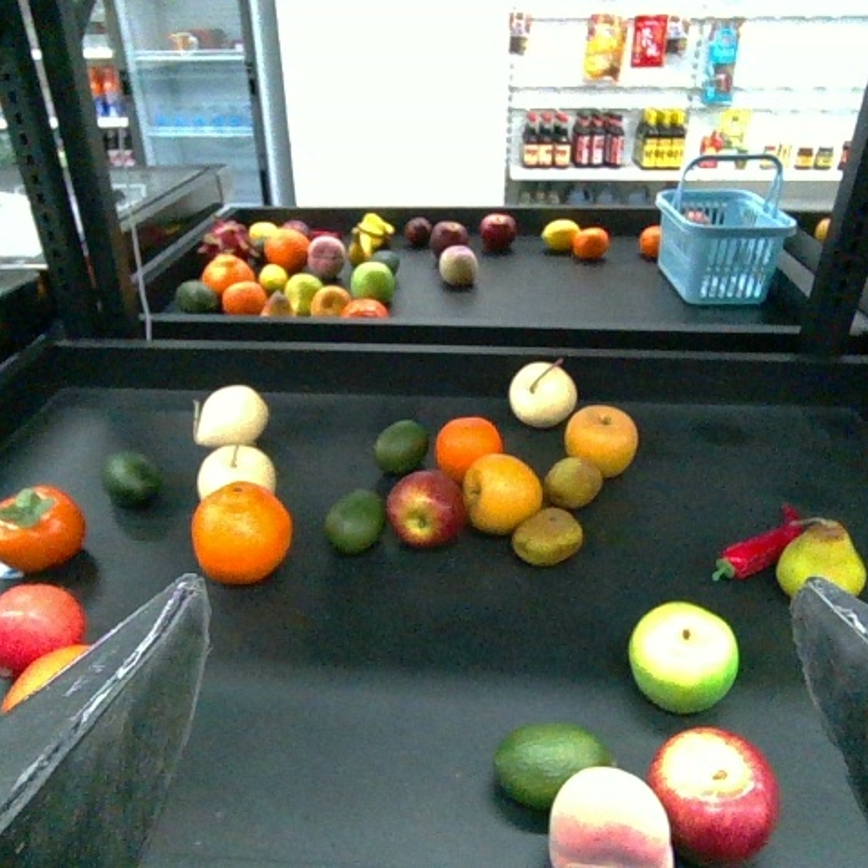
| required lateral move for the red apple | Right |
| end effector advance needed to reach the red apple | 20.8 cm |
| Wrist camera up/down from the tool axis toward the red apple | Down |
